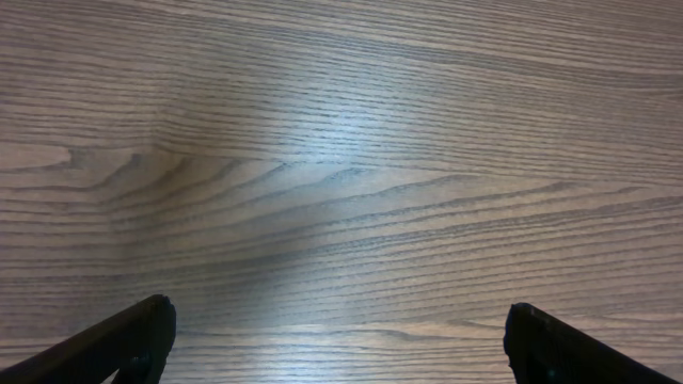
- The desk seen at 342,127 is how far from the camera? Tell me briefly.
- Maybe 24.6 cm.
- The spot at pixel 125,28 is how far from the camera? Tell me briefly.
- Maybe 21.2 cm.
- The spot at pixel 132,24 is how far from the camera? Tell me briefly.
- Maybe 21.2 cm.
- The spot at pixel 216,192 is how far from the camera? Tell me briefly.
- Maybe 23.4 cm.
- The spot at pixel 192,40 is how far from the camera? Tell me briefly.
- Maybe 22.0 cm.
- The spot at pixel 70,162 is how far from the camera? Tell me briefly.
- Maybe 21.4 cm.
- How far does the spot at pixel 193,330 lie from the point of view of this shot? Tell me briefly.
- Maybe 24.0 cm.
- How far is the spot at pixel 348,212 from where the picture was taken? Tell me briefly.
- Somewhere near 25.4 cm.
